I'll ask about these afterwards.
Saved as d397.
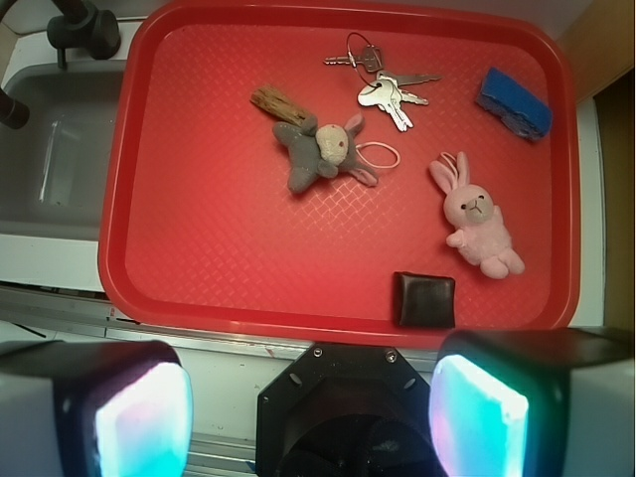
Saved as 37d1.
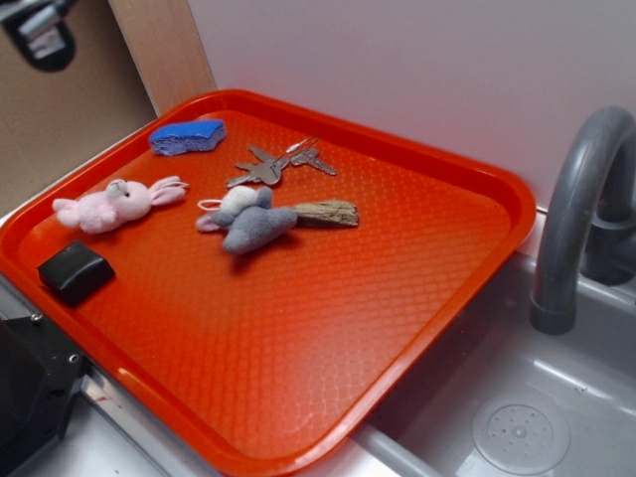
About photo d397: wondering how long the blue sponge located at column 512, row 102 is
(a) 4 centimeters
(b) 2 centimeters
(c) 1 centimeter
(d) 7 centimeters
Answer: d
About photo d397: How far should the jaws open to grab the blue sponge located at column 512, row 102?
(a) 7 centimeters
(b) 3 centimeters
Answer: b
